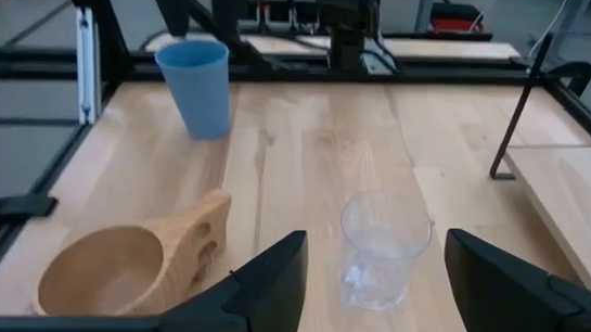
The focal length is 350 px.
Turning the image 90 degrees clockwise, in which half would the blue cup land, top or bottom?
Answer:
top
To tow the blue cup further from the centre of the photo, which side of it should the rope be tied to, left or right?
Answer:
left
